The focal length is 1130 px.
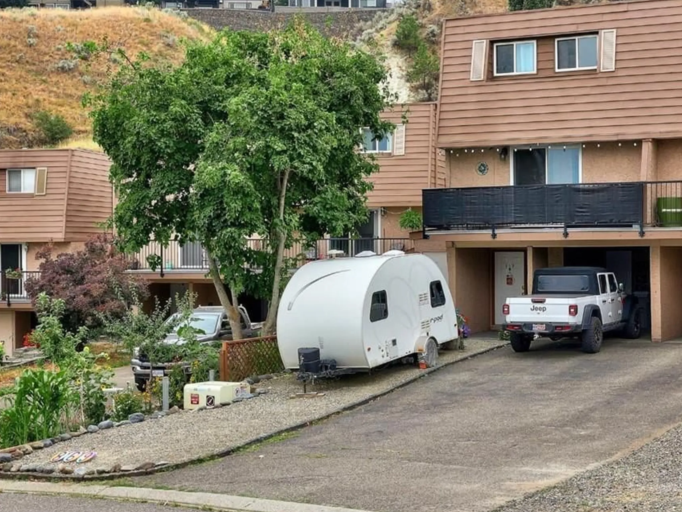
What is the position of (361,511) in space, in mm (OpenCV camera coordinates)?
(217, 2699, 11988)

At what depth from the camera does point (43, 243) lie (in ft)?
128

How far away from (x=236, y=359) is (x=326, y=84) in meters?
6.36

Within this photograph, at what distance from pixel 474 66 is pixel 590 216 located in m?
5.88

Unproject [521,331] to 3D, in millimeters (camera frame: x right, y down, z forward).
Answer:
(3762, 1569, 23405)

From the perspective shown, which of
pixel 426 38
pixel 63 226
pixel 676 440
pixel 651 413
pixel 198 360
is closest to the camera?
pixel 676 440

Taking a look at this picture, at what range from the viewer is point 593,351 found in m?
23.3

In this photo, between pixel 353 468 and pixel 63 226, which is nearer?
pixel 353 468

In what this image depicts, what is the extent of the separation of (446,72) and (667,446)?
696 inches

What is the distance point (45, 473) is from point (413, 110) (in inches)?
720

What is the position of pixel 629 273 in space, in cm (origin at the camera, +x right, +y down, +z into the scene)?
(727, 45, 2811)

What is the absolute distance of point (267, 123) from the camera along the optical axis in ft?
74.4

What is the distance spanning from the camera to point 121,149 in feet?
78.3

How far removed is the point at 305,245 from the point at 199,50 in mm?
4736

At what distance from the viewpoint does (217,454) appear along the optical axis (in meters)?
16.1

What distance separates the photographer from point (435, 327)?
23493 mm

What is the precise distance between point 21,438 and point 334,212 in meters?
8.37

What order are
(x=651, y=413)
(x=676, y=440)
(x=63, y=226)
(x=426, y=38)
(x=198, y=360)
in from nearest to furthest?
(x=676, y=440) → (x=651, y=413) → (x=198, y=360) → (x=63, y=226) → (x=426, y=38)

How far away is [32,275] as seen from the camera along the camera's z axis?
124 feet

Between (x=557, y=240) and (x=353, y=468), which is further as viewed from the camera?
(x=557, y=240)

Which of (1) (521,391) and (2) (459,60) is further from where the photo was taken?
(2) (459,60)

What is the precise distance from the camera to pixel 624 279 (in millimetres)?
28090

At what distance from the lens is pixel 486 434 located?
16211 millimetres
